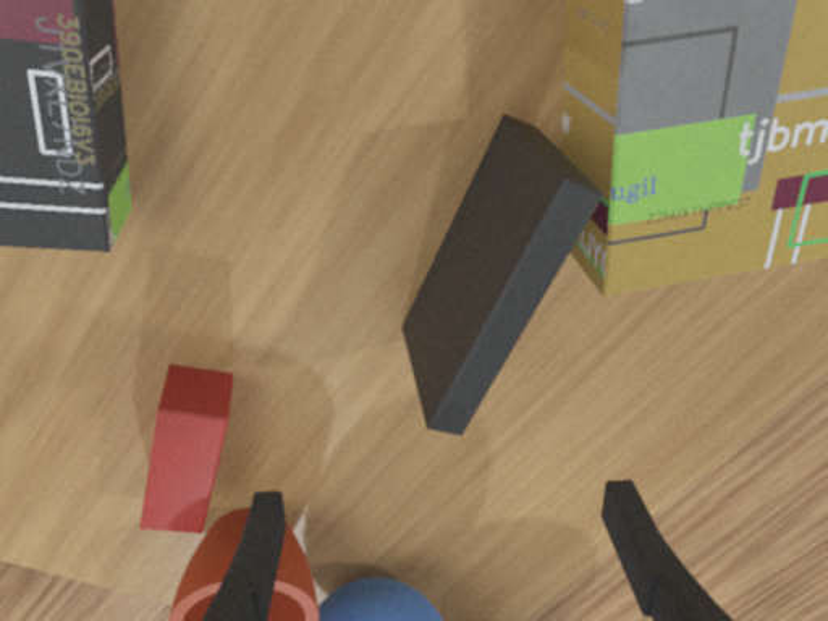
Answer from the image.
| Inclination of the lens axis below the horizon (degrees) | 56 |
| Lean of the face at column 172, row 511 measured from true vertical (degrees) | 90 |
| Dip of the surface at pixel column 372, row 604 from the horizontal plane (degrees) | 79 |
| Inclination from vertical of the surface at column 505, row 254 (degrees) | 0 |
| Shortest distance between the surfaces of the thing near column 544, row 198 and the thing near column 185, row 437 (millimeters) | 60 |
